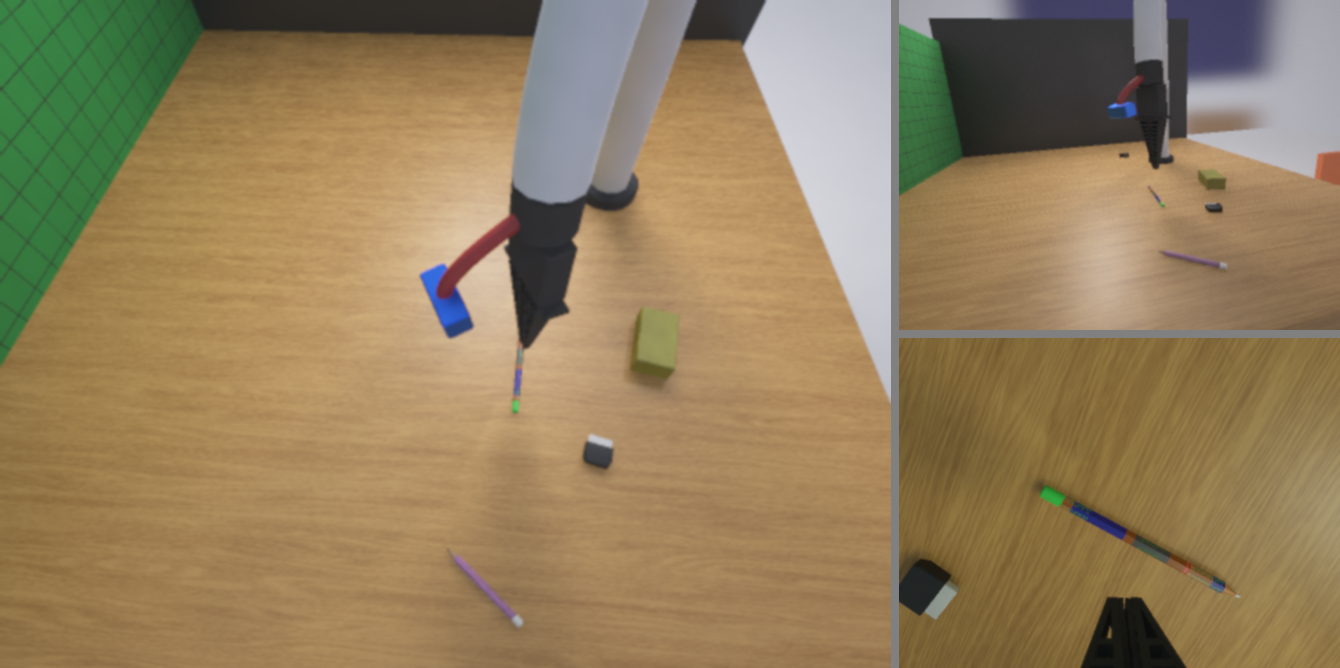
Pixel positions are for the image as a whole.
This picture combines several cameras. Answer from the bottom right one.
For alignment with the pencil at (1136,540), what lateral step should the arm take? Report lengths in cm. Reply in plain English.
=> The side-to-side move that centers the gripper on the pencil at (1136,540) is 1.2cm to the right.
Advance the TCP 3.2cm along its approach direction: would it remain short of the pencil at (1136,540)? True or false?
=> True.
